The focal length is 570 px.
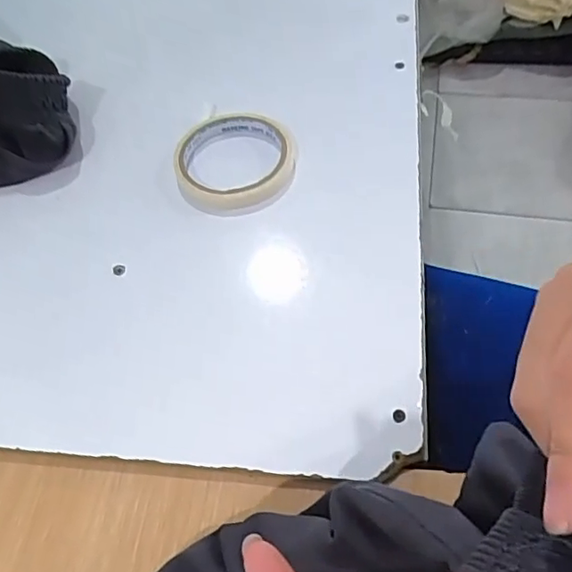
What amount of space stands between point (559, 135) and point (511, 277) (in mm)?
470

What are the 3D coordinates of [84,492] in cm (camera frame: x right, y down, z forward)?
(-12.1, 12.3, 34.1)

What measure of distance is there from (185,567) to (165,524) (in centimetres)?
3.8

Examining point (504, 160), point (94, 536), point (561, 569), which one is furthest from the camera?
point (504, 160)

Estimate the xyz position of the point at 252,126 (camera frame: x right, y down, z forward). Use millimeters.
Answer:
(-27, -130, 466)

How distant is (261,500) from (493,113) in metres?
1.45

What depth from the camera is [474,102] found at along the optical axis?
1554 mm

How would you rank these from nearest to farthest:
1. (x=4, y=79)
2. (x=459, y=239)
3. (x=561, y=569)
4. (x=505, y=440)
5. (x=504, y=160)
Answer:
(x=561, y=569) < (x=505, y=440) < (x=4, y=79) < (x=459, y=239) < (x=504, y=160)

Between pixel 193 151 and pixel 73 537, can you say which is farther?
pixel 193 151

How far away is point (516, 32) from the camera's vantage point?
149.9cm

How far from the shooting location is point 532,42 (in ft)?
4.97

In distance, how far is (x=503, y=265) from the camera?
128.5 cm

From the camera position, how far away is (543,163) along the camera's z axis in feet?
4.77

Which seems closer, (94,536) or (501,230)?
(94,536)

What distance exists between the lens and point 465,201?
1359 mm

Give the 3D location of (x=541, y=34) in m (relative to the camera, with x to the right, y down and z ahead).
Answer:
(0.673, -0.664, 1.503)

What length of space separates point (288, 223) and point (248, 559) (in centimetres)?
65.0

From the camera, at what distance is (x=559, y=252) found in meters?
1.29

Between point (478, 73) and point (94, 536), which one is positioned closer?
point (94, 536)

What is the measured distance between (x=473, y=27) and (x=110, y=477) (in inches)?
59.82

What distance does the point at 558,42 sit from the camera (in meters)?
1.50

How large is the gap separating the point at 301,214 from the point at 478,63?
3.422 feet

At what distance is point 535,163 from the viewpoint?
4.793 feet
